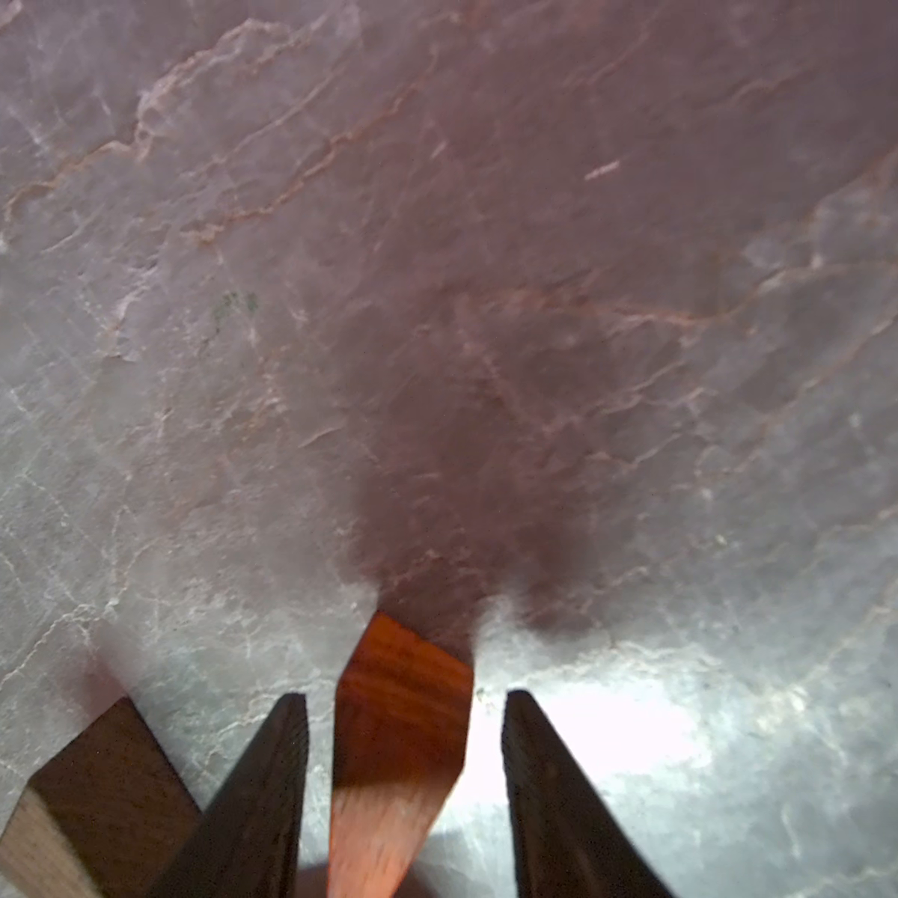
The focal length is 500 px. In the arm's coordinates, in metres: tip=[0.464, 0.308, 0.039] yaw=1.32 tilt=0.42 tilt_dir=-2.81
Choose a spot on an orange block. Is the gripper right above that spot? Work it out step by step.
Orange block: pixel (404, 687)
Where the gripper would land: (404, 721)
Gap right in the image ≈ -0.002 m
Gap up in the image ≈ 0.003 m
Image right, in the arm's axes = (cos(yaw), sin(yaw)) = (cos(1.32), sin(1.32)) = (0.248, 0.969)
Image up, in the arm's axes = (-sin(yaw), cos(yaw)) = (-0.969, 0.248)
Move = gap right · image right + gap up · image up = -0.002 · (0.248, 0.969) + 0.003 · (-0.969, 0.248) = (-0.003, -0.001) m
Target = tip + move = (0.464, 0.308) + (-0.003, -0.001) = (0.461, 0.307) m
Length of the move = √((-0.003)² + (-0.001)²) = 0.003 m
Lined up (within 0.02 m)? 0.003 < 0.02, so yes
